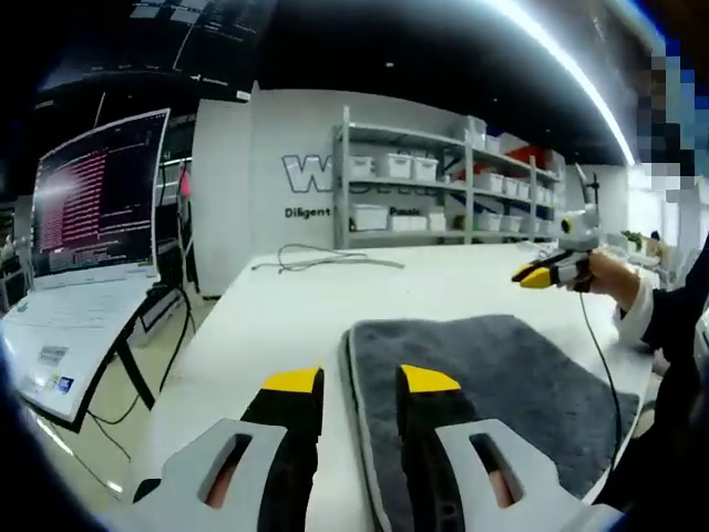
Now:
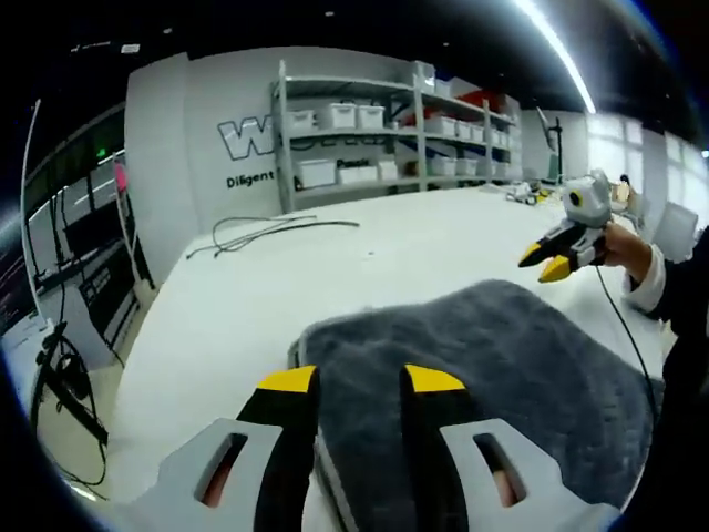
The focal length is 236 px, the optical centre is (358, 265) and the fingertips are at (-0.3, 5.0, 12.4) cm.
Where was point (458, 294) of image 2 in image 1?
[472, 320]
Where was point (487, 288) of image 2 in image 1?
[497, 320]
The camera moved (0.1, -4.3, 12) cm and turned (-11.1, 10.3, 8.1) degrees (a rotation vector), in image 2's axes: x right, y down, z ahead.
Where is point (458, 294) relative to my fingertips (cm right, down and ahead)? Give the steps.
In image 1: (472, 320)
Lens distortion: too large to triangulate
Estimated depth: about 30.0 cm
Right of the camera: about 13.6 cm
Down from the camera: about 3.9 cm
From the fingertips = (right, down, depth) - fingertips = (13.6, 3.9, 30.0) - (-0.3, 5.0, 12.4) = (13.9, -1.1, 17.6) cm
Would the fingertips close on that exact spot? no
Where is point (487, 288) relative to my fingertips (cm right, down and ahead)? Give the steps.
In image 1: (497, 320)
Lens distortion: too large to triangulate
Estimated depth: about 30.1 cm
Right of the camera: about 18.6 cm
Down from the camera: about 3.3 cm
From the fingertips = (right, down, depth) - fingertips = (18.6, 3.3, 30.1) - (-0.3, 5.0, 12.4) = (18.9, -1.7, 17.7) cm
Would the fingertips close on that exact spot? no
